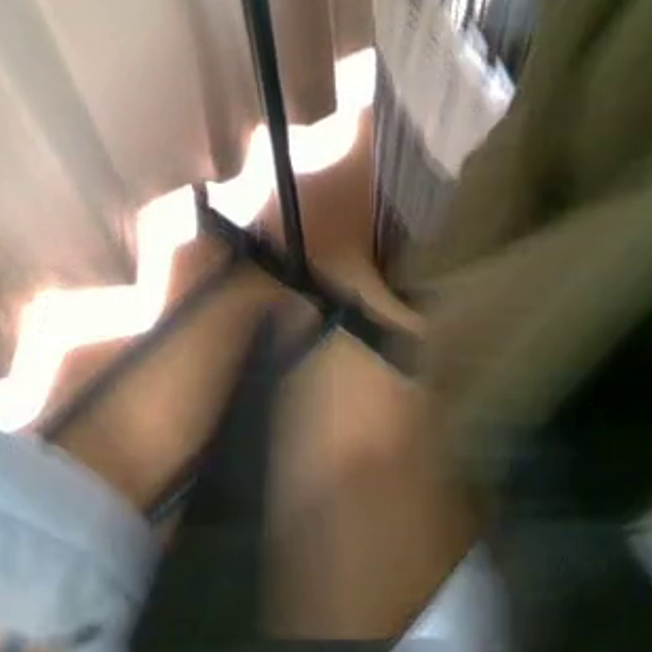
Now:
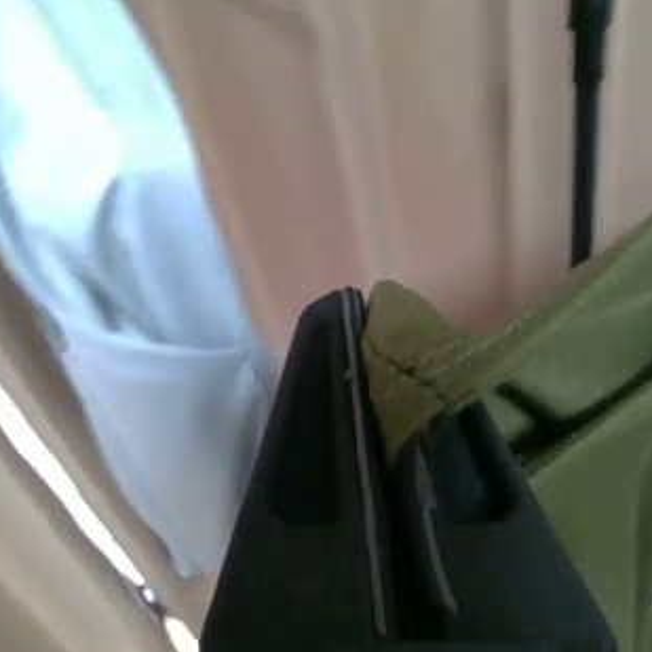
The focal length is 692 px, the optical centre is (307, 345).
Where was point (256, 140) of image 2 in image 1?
out of view
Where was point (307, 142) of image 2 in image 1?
out of view
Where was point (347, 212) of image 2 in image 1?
out of view
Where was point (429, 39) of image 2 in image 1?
out of view
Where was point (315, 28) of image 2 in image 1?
out of view
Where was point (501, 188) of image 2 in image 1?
out of view
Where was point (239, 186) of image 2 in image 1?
out of view
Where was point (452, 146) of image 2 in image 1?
out of view
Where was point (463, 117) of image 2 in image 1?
out of view
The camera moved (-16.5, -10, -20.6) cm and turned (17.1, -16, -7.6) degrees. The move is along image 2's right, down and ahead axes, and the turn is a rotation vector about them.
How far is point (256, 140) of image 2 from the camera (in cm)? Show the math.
Same point in image 1: out of view, so can't triangulate
Depth by eye ≈ 66.8 cm
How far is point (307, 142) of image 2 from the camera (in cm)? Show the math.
Same point in image 1: out of view, so can't triangulate
Depth by eye ≈ 69.0 cm
